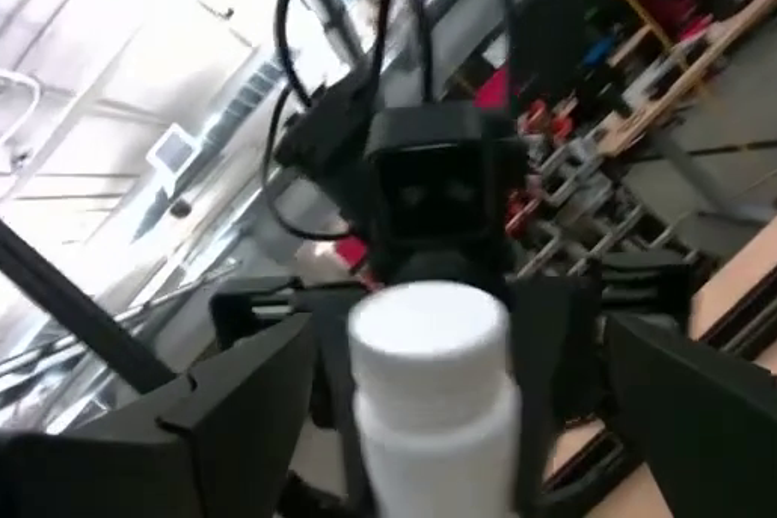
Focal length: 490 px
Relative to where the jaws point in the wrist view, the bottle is 10 mm down.
